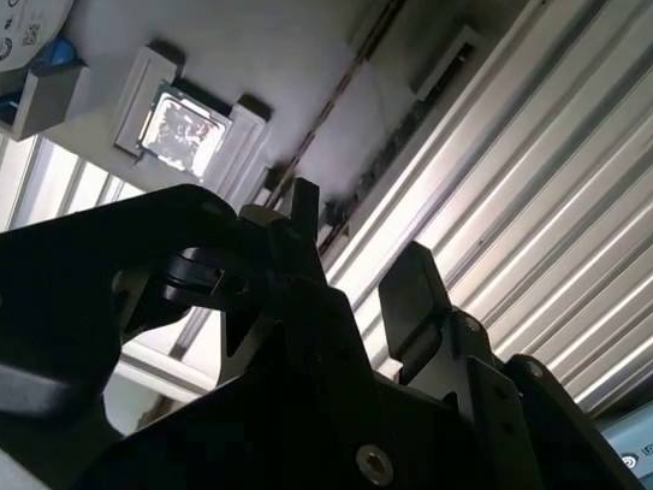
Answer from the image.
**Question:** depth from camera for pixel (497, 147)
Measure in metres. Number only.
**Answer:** 0.248

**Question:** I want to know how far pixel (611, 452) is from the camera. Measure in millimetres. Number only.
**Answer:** 91

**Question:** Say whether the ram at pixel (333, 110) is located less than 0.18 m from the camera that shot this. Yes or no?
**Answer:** No

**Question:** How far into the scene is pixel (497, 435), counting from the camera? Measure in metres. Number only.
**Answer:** 0.077

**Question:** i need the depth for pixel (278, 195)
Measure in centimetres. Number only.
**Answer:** 24.9

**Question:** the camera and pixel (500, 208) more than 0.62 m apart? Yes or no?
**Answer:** No

